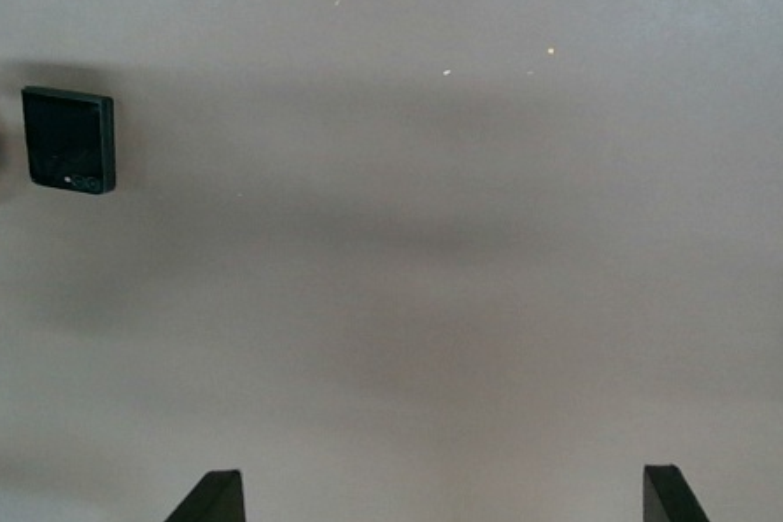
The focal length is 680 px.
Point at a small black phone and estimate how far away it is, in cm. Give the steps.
Position in the image: (70, 126)
Opposite edges: (68, 91), (68, 190)
Size in pixels = 190 - 91 = 99 px
Actual size ≈ 8.3 cm
Depth = focal length * actual size / size in pixels = 680 * 8.3 / 99 = 57.0 cm
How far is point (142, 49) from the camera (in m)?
0.543
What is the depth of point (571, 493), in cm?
60.9
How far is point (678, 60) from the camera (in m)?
0.490
